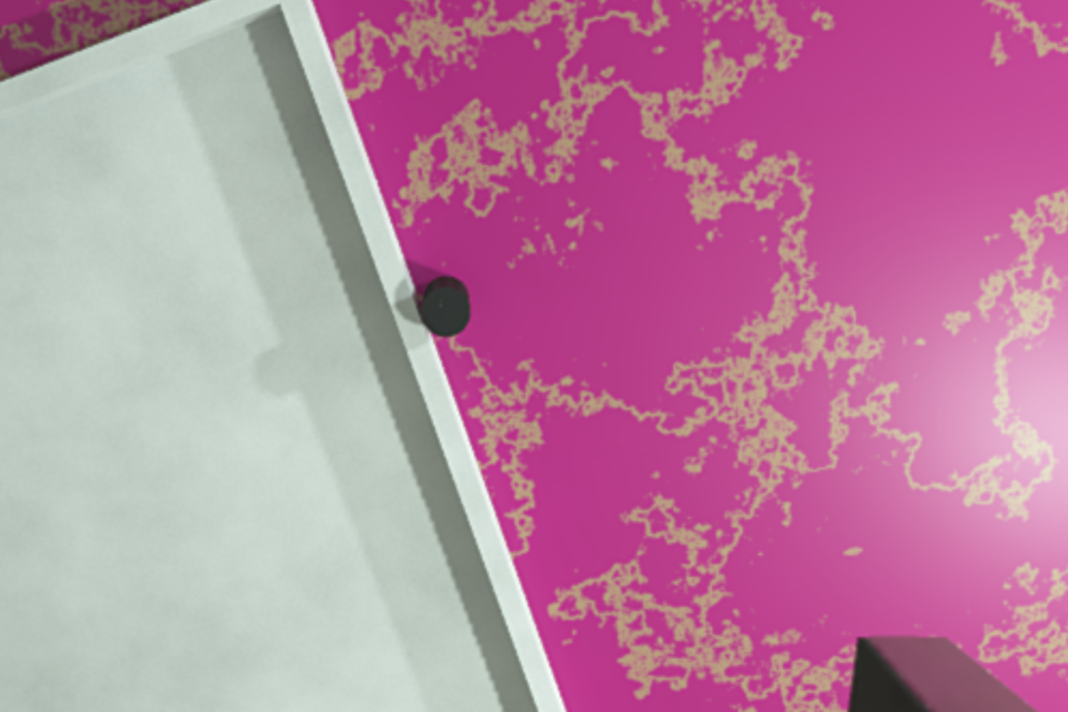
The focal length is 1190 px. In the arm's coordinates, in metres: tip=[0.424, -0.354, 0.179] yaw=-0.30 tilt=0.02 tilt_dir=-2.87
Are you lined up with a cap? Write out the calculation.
Cap: at (445, 307)
Where the gripper would land: (442, 329)
Gap right in the picture ≈ 0.001 m
Gap up in the picture ≈ 0.008 m
Picture right, in the arm's axes = (cos(yaw), sin(yaw)) = (cos(-0.30), sin(-0.30)) = (0.955, -0.296)
Picture up, in the arm's axes = (-sin(yaw), cos(yaw)) = (0.296, 0.955)
Move = gap right · picture right + gap up · picture up = 0.001 · (0.955, -0.296) + 0.008 · (0.296, 0.955) = (0.003, 0.007) m
Target = tip + move = (0.424, -0.354) + (0.003, 0.007) = (0.427, -0.347) m
Distance to move = √(0.003² + 0.007²) = 0.008 m
Lined up (within 0.02 m)? 0.008 < 0.02, so yes
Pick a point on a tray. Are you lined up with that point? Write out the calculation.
Tray: at (140, 483)
Where the gripper would land: (442, 329)
Gap right in the picture ≈ -0.109 m
Gap up in the picture ≈ -0.062 m
Picture right, in the arm's axes = (cos(yaw), sin(yaw)) = (cos(-0.30), sin(-0.30)) = (0.955, -0.296)
Picture up, in the arm's axes = (-sin(yaw), cos(yaw)) = (0.296, 0.955)
Move = gap right · picture right + gap up · picture up = -0.109 · (0.955, -0.296) + (-0.062) · (0.296, 0.955) = (-0.122, -0.027) m
Target = tip + move = (0.424, -0.354) + (-0.122, -0.027) = (0.302, -0.381) m
Distance to move = √((-0.122)² + (-0.027)²) = 0.125 m
Lined up (within 0.02 m)? 0.125 ≥ 0.02, so no
